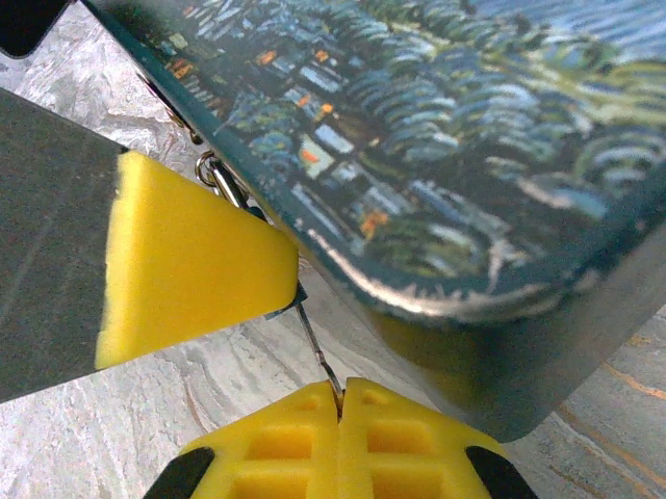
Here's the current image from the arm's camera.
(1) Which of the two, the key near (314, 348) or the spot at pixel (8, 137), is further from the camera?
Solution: the key near (314, 348)
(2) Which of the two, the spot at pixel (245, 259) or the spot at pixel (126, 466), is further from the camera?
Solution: the spot at pixel (126, 466)
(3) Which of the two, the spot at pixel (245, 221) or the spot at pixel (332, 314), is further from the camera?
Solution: the spot at pixel (332, 314)
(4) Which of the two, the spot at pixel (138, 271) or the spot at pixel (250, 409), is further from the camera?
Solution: the spot at pixel (250, 409)
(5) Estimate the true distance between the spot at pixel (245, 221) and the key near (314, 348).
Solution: 7.8 centimetres
